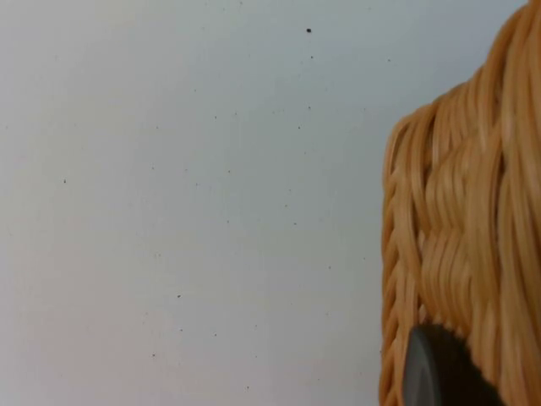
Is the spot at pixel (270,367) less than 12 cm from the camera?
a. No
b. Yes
a.
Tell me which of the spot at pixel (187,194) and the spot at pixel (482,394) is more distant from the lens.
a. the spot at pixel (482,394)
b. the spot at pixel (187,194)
b.
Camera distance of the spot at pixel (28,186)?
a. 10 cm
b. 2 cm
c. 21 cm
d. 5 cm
c.
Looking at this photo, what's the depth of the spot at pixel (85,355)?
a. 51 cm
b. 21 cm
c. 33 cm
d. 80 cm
b.
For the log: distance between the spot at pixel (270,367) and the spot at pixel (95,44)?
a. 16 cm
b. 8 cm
a.
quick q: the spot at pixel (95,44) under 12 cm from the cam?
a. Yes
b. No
b.
